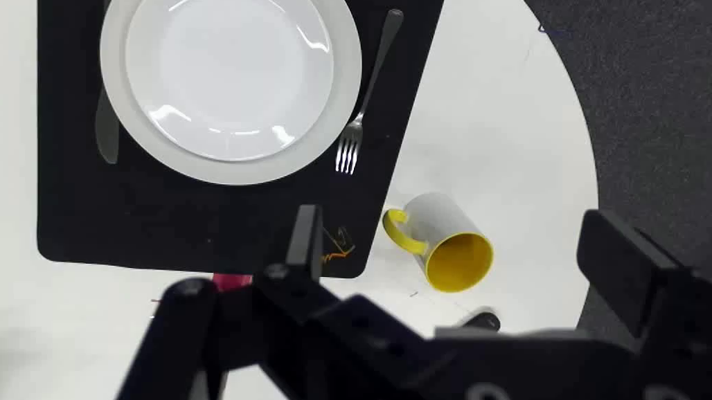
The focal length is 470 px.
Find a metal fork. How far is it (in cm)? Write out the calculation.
Pixel: (352, 133)
Edge pixels: (341, 171), (393, 9)
Size in pixels = √((393 - 341)² + (171 - 9)²) = 170 px
Actual size ≈ 18.7 cm
Distance = focal length · actual size / size in pixels = 470 · 18.7 / 170 = 51.7 cm
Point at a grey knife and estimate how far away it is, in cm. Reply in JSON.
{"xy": [105, 116], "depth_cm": 46.5}
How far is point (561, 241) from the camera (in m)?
0.686
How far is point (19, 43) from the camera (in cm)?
42.5
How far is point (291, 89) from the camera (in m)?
0.485
